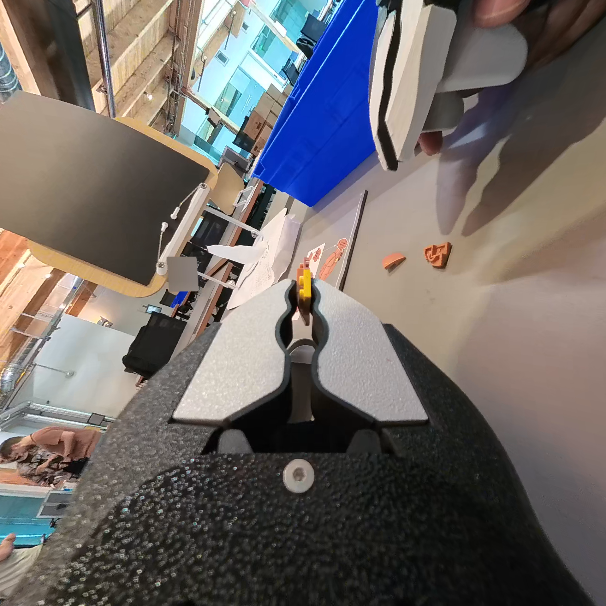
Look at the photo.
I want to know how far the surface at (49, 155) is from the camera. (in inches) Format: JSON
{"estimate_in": 20}
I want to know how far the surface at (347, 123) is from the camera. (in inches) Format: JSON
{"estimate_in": 11}
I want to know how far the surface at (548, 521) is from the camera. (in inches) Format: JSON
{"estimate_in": 3}
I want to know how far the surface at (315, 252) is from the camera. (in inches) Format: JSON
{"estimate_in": 13}
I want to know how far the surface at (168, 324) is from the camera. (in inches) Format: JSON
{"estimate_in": 99}
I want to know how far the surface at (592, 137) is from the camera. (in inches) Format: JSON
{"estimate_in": 5}
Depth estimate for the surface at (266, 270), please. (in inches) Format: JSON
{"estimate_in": 15}
